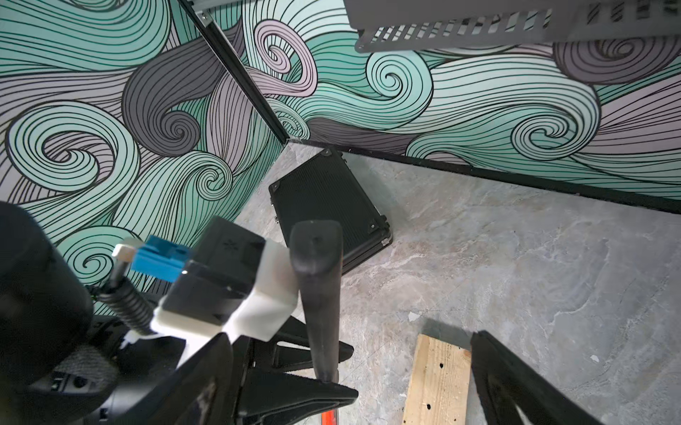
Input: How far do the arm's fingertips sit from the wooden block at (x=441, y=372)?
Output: Approximately 332 millimeters
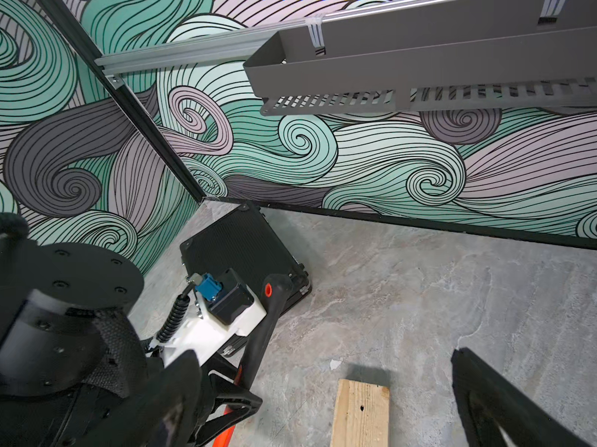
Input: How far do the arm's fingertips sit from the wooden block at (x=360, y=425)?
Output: Approximately 339 millimeters
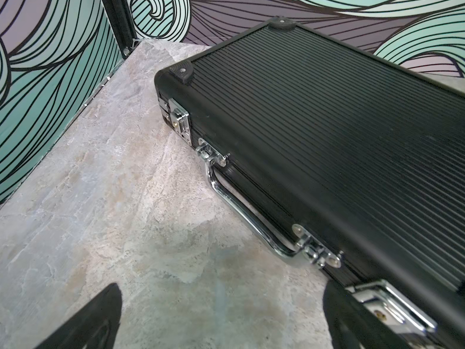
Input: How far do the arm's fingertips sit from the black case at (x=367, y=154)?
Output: Approximately 138 millimeters
